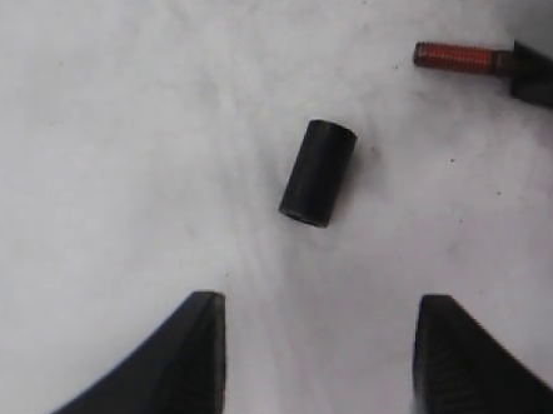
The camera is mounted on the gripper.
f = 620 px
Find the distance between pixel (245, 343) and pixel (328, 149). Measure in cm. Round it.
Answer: Approx. 7 cm.
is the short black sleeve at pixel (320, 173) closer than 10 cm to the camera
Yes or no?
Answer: No.
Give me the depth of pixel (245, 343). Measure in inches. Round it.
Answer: Approx. 8 in.
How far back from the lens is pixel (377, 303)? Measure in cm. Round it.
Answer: Approx. 21 cm.
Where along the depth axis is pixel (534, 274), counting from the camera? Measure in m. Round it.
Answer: Approx. 0.21 m.
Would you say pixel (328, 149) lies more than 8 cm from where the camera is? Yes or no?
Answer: Yes.
